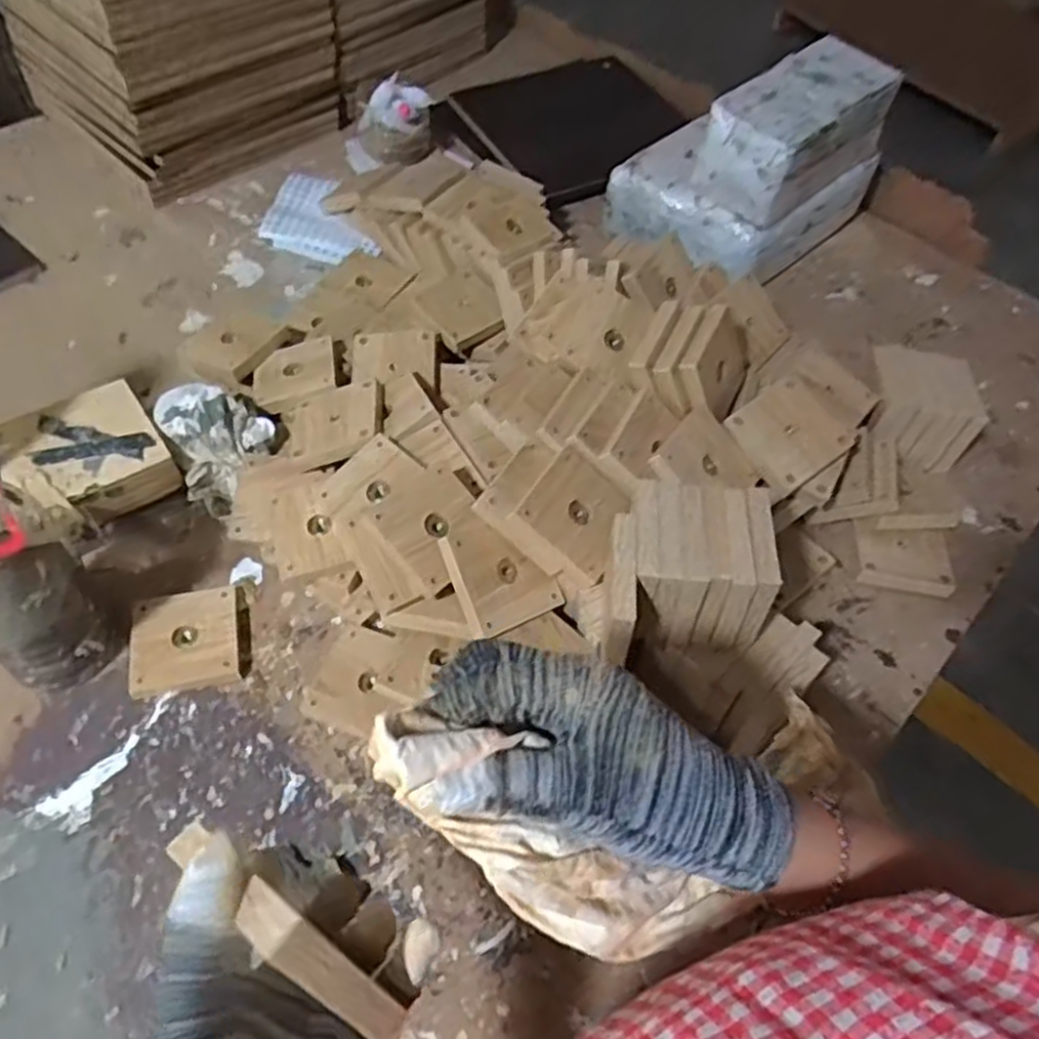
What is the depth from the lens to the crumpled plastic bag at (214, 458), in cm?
71.7
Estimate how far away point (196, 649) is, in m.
0.62
